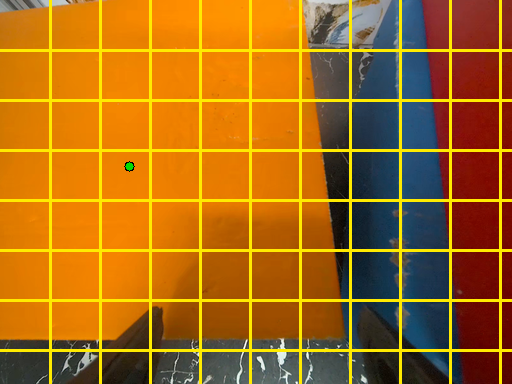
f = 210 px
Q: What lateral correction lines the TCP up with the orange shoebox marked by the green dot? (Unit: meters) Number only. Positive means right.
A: -0.080
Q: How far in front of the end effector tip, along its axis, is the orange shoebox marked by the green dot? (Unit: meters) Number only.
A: 0.060
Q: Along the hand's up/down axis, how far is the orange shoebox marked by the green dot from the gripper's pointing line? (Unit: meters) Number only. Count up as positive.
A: +0.044
